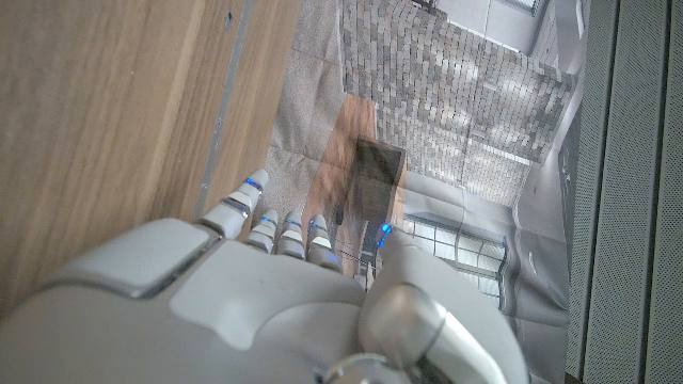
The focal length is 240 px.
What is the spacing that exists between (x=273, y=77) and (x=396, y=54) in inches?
13.65

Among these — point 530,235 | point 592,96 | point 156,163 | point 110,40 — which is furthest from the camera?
point 592,96

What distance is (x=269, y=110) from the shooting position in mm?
441

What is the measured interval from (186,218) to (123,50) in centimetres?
13.4

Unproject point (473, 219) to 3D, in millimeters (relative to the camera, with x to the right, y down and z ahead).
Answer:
(336, 49, 583)

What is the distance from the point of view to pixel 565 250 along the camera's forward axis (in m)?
0.633

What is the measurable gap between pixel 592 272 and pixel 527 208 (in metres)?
0.991

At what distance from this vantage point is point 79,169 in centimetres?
10.8

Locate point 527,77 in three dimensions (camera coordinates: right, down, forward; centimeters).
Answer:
(53.7, -31.3, 66.6)

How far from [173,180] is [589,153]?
1.866 meters

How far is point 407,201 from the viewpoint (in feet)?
1.873

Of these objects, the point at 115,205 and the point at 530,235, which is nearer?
the point at 115,205

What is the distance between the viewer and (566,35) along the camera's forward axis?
700 millimetres

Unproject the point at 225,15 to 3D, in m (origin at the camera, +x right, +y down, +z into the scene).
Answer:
(-0.099, -0.150, 0.211)

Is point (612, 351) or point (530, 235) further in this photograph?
point (612, 351)

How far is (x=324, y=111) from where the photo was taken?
553 millimetres

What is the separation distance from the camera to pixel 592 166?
125.6cm

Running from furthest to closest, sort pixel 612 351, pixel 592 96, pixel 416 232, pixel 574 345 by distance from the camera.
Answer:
1. pixel 592 96
2. pixel 574 345
3. pixel 612 351
4. pixel 416 232

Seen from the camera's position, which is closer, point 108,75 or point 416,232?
point 108,75

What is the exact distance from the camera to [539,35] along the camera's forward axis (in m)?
0.687

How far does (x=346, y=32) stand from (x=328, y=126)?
230mm

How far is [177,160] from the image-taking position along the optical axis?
183 mm

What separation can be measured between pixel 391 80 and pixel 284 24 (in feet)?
0.932
